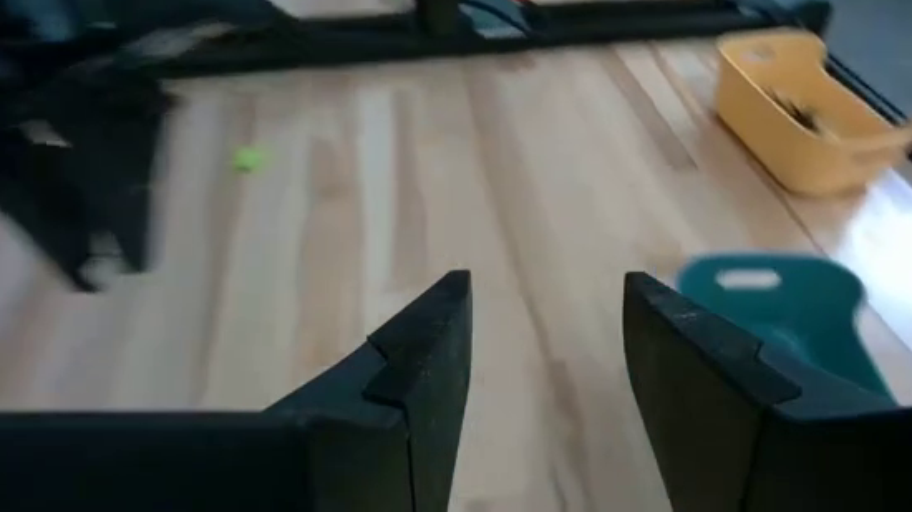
Question: Tell me whether the jaws would still fall short of the teal bin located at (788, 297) once pushed 400 mm along their axis.
[A] No [B] Yes
Answer: [A]

Question: Align with the teal bin: left or right?
[A] right [B] left
Answer: [A]

